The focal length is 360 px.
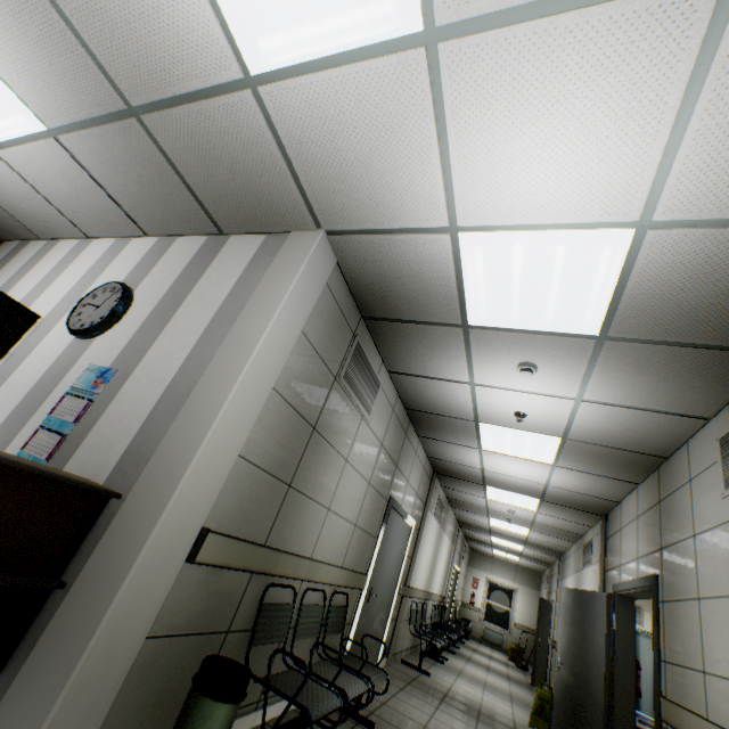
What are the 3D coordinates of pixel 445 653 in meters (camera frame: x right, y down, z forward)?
(2.08, 7.38, 9.32)

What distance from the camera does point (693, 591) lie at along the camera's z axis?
302cm

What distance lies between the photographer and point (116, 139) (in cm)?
265

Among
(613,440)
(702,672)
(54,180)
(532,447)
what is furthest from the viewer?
(532,447)

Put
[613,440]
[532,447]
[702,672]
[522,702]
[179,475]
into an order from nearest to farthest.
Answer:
[179,475]
[702,672]
[613,440]
[532,447]
[522,702]

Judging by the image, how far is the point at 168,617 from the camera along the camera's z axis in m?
1.94

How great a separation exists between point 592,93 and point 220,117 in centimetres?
200

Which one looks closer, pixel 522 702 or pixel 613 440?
pixel 613 440

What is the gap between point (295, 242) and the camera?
2762 mm

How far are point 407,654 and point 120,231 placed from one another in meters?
8.74

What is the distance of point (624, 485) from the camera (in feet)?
16.0

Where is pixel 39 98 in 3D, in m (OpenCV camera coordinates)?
(-2.29, -1.87, 2.56)

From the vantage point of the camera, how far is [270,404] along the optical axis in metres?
2.48

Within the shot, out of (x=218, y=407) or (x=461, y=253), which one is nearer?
(x=218, y=407)

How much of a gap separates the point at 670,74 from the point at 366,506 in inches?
166

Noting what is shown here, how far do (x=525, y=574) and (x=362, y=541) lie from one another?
50.0ft

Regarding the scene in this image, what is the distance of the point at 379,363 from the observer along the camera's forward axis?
4.14 meters

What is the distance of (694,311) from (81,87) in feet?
13.6

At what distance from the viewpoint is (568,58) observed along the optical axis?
147 centimetres

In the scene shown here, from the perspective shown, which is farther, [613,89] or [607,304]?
[607,304]

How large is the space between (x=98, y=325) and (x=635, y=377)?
170 inches

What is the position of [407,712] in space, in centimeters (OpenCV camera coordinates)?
(50, 407, 426)

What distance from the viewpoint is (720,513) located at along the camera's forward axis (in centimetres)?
279
